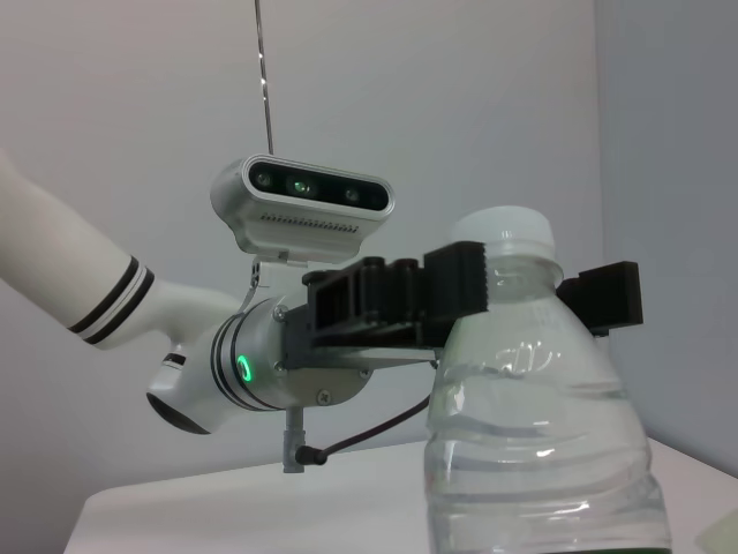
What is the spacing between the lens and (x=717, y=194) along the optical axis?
657mm

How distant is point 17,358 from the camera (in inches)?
28.19

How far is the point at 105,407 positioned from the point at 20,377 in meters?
0.088

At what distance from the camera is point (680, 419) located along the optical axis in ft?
2.452

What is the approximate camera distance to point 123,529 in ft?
2.065

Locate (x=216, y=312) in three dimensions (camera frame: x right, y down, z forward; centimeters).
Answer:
(-10.4, 2.2, 45.4)

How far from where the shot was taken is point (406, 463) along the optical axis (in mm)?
755

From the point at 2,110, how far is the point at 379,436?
522mm

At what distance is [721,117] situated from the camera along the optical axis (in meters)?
0.642

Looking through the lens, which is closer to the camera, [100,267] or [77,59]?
[100,267]

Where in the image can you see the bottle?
[542, 451]

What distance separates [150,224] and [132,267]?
0.324 m

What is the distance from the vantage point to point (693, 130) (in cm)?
68.2

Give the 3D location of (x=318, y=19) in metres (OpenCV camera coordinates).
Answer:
(-0.062, -0.278, 0.753)

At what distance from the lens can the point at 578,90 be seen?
32.79 inches

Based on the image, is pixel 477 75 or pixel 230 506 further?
pixel 477 75

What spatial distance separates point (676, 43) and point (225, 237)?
498mm
